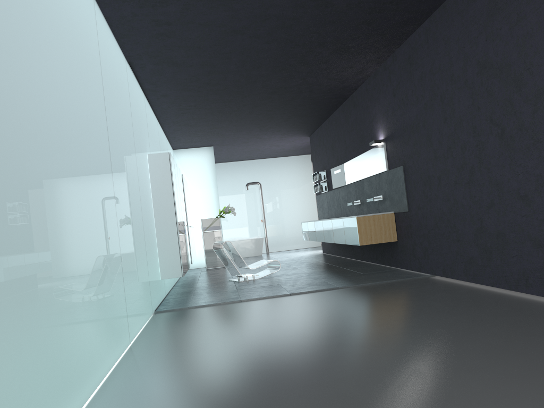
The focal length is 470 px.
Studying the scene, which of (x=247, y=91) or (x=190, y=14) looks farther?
(x=247, y=91)

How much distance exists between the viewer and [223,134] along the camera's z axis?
1334 cm

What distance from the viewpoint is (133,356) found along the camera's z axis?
4.53 meters

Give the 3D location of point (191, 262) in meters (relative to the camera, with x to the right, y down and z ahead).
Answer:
(-1.98, 1.19, 11.60)

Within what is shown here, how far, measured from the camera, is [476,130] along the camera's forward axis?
19.3 feet

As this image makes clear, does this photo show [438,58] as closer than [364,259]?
Yes

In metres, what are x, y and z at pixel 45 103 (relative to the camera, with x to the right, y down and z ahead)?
(-1.52, -0.74, 3.16)

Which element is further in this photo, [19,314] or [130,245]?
[130,245]

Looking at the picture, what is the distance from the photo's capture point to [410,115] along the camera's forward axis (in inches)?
302

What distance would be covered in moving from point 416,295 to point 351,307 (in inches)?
37.6

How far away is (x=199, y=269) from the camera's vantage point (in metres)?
14.2

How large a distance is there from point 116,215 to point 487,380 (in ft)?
12.5

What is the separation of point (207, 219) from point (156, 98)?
543cm

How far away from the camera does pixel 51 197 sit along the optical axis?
307 centimetres

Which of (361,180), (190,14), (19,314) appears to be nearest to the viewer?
(19,314)

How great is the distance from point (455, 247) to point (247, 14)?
4265 mm

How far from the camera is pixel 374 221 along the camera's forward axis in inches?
345

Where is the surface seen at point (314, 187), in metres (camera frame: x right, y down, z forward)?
(1.28, -0.80, 14.31)

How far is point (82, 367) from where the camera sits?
3321 millimetres

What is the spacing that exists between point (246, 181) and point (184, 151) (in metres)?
4.46

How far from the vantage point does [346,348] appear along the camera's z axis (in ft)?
13.1

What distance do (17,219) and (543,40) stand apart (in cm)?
482

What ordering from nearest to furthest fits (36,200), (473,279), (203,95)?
1. (36,200)
2. (473,279)
3. (203,95)
